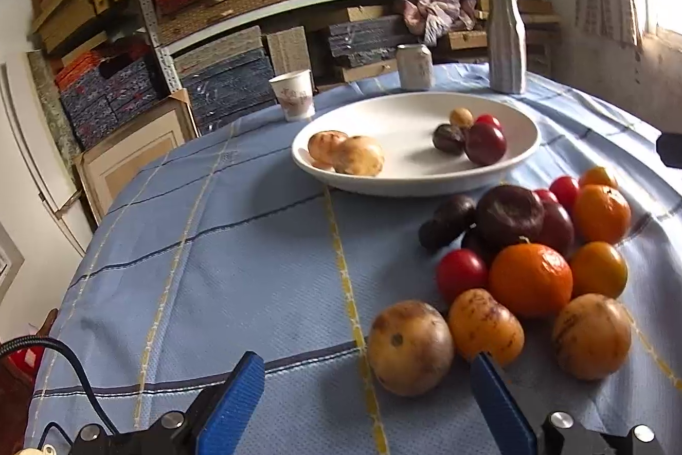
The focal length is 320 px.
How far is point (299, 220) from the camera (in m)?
0.268
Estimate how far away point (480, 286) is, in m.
0.159
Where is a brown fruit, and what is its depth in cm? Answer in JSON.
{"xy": [412, 347], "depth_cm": 13.3}
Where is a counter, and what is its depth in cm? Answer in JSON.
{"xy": [249, 265], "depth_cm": 23.8}
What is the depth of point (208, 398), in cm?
8.0
